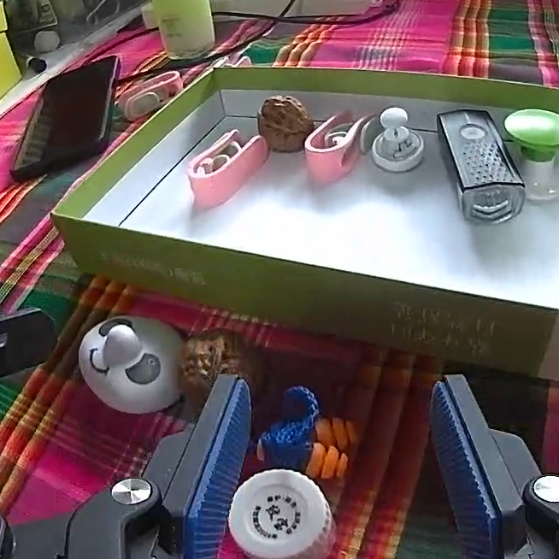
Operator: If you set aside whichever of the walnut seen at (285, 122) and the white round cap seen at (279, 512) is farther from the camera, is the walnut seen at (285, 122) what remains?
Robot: no
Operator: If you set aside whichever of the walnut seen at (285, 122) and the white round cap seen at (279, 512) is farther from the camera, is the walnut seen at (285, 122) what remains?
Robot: no
